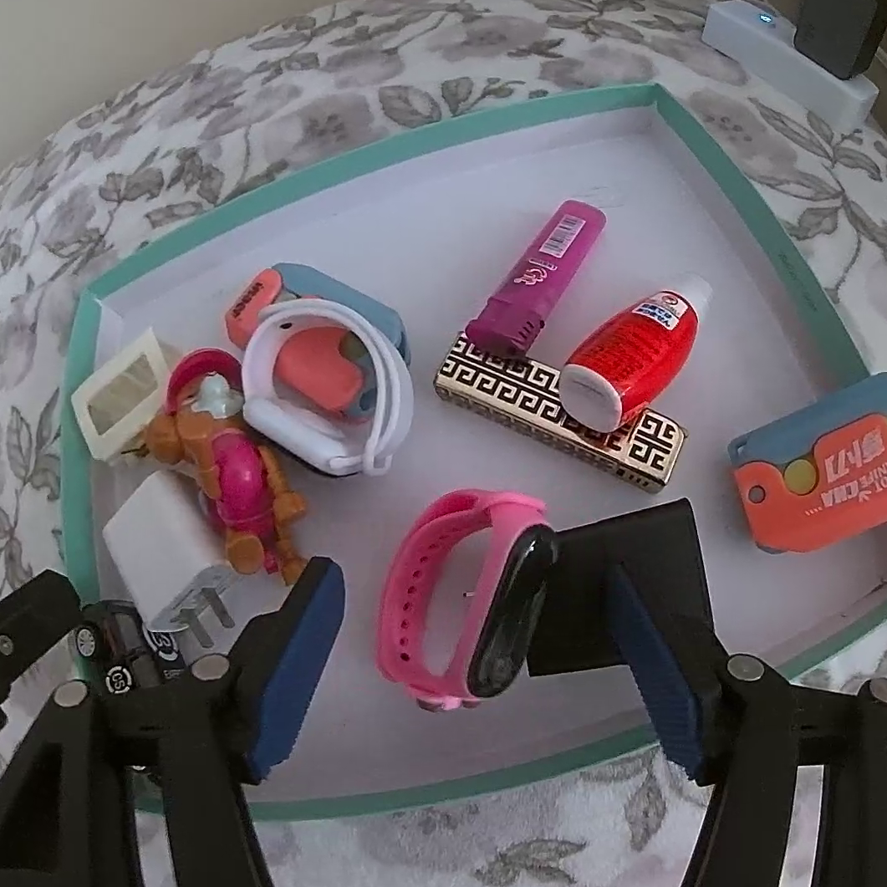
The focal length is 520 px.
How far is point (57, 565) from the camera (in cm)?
18.0
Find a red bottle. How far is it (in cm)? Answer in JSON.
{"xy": [631, 360], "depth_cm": 13.4}
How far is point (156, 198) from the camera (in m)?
0.246
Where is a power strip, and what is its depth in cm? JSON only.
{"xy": [782, 46], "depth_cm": 19.6}
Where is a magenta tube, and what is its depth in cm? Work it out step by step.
Location: (539, 285)
Edge pixels: (514, 265), (563, 295)
Apparent size = √((563 − 514)² + (295 − 265)²) = 57 px
Real size ≈ 1.9 cm
Depth = focal length × real size / apparent size = 520 × 1.9 / 57 = 17.3 cm
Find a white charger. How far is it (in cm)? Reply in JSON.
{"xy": [163, 544], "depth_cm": 14.5}
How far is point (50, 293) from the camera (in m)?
0.223
